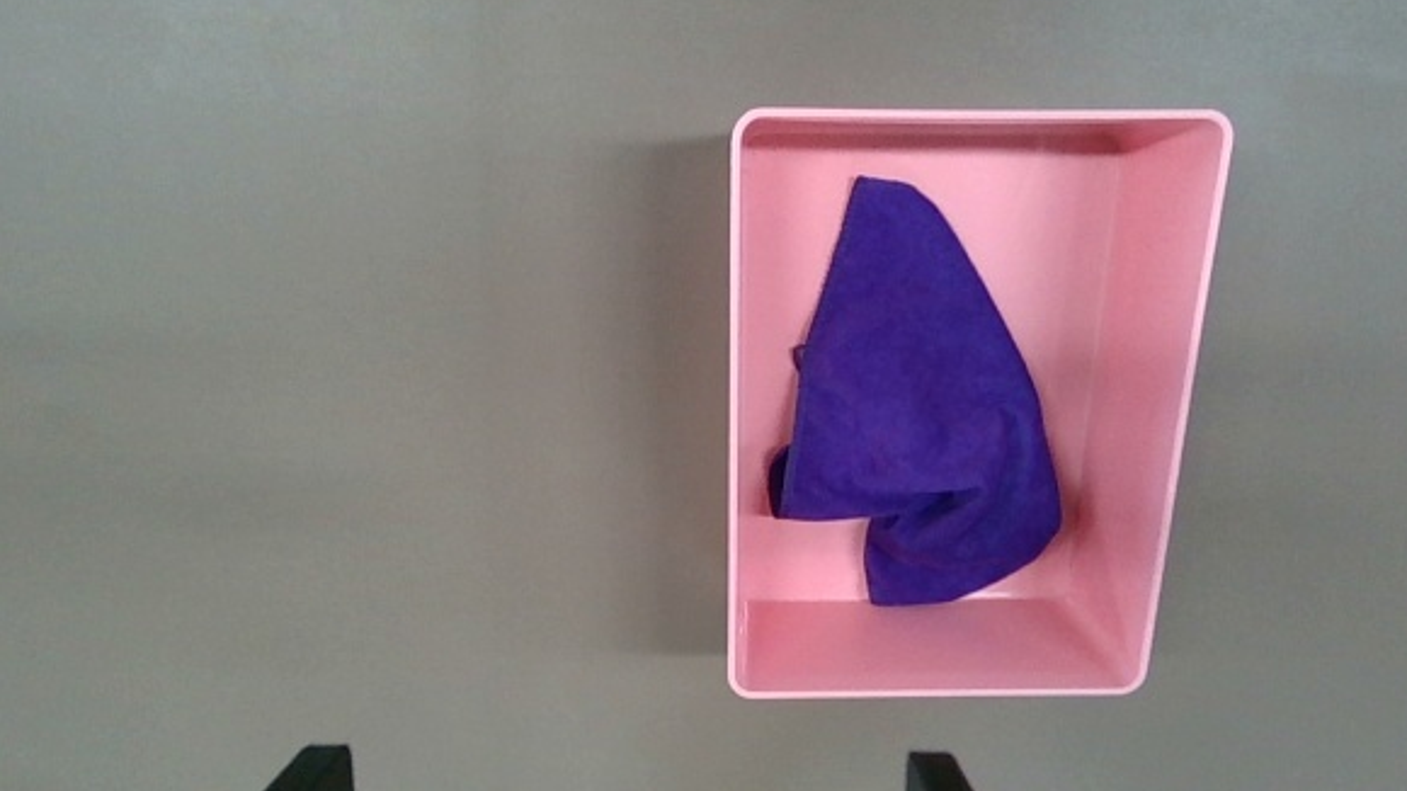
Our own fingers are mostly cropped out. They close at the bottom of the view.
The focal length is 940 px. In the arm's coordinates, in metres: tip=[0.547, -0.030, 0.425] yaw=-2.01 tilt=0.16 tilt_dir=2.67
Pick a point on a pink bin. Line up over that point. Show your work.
Pink bin: pixel (1170, 403)
Where the gripper would land: (680, 336)
Offset right in the picture ≈ 0.261 m
Offset up in the picture ≈ -0.022 m
Picture right, in the arm's axes = (cos(yaw), sin(yaw)) = (cos(-2.01), sin(-2.01)) = (-0.425, -0.905)
Picture up, in the arm's axes = (-sin(yaw), cos(yaw)) = (0.905, -0.425)
Move = offset right × picture right + offset up × picture up = 0.261 × (-0.425, -0.905) + (-0.022) × (0.905, -0.425) = (-0.131, -0.227) m
Target = tip + move = (0.547, -0.030) + (-0.131, -0.227) = (0.416, -0.257) m
Distance to move = √((-0.131)² + (-0.227)²) = 0.262 m
Lined up before moving (within 0.02 m)? 0.262 ≥ 0.02, so no
